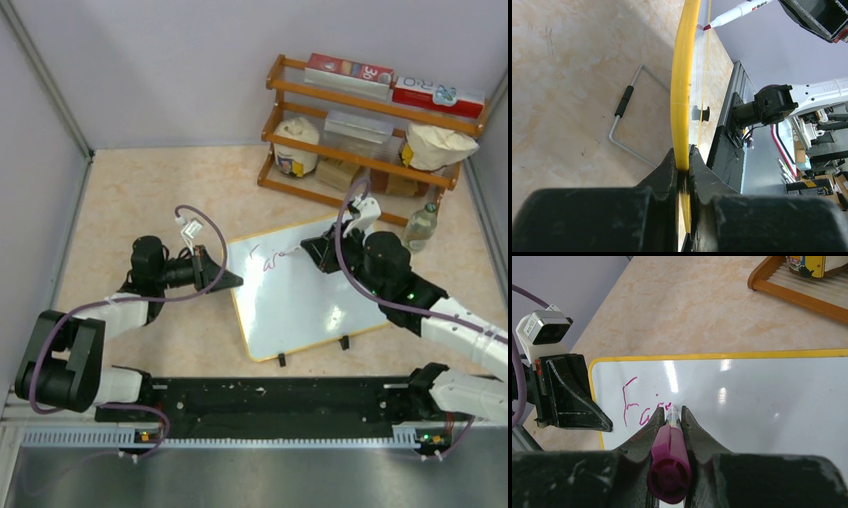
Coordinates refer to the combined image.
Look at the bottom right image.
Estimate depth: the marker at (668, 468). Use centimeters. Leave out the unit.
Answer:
6.8
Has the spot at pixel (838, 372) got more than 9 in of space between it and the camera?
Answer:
No.
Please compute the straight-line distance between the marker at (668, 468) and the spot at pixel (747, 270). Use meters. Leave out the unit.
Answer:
0.516
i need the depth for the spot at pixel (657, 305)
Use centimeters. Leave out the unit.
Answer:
56.5
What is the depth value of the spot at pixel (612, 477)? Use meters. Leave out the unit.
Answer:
0.034
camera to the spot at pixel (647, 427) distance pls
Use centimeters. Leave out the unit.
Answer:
10.4
